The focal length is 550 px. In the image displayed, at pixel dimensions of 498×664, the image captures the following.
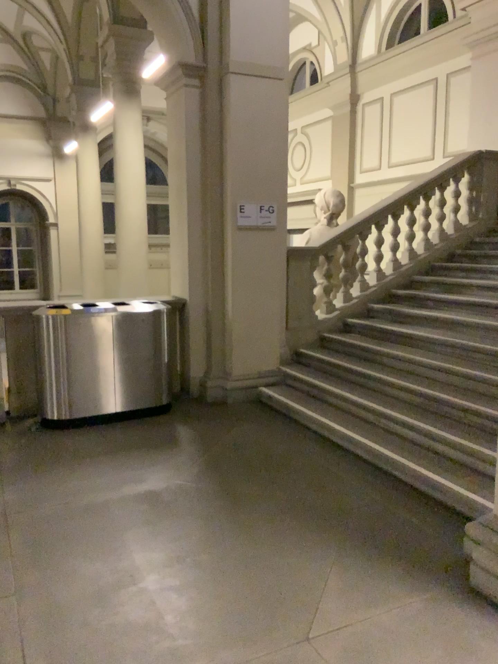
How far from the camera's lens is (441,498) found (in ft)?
10.5

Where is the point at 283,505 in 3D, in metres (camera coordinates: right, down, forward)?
(0.21, 1.08, 3.30)

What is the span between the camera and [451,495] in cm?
314

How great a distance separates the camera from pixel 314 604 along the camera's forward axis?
2.39 m

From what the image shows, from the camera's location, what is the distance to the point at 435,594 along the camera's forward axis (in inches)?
96.6

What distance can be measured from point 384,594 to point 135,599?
43.2 inches

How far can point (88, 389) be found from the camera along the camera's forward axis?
4746mm

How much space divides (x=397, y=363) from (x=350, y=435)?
1153 mm

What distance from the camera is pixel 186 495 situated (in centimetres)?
342

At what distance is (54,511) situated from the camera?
127 inches

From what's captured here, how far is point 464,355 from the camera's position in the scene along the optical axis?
185 inches

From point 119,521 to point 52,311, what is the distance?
2.12m

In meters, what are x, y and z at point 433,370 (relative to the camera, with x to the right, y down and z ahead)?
(1.55, 0.39, 4.64)

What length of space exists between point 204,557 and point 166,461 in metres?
1.28

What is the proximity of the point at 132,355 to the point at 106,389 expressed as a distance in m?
0.36

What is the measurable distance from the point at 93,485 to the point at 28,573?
0.96 metres

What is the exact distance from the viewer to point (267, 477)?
3703mm

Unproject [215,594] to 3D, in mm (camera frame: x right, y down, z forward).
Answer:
(-145, 1193, 2457)
